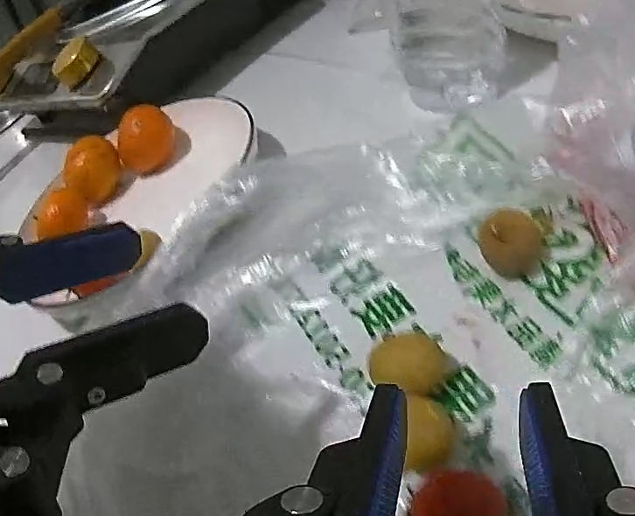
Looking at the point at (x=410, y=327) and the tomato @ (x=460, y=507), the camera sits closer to the tomato @ (x=460, y=507).
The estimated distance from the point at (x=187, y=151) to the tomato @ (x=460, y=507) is 11.4 inches.
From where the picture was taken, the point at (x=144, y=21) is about 15.9 inches away.
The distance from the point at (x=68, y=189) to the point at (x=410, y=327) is 9.2 inches.
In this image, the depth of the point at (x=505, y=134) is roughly 8.9 inches.
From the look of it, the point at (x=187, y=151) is 13.9 inches from the camera.
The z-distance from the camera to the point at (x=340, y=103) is 13.8 inches.
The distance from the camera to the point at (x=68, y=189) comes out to 12.4 inches.
